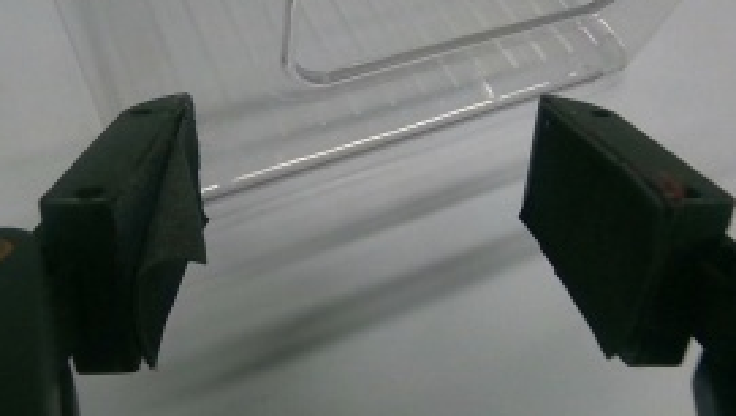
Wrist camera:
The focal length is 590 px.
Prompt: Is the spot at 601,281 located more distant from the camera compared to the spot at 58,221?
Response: Yes.

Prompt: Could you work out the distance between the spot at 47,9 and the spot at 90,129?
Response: ~4.4 cm.

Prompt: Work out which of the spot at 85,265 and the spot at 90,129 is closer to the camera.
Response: The spot at 85,265.

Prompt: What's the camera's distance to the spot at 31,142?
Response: ~14.1 cm.

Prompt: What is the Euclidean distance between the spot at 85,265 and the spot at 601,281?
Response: ~7.3 cm.

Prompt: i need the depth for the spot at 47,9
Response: ~16.0 cm.

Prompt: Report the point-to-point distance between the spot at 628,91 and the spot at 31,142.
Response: ~17.1 cm.

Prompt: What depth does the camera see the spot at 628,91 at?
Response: ~18.5 cm.

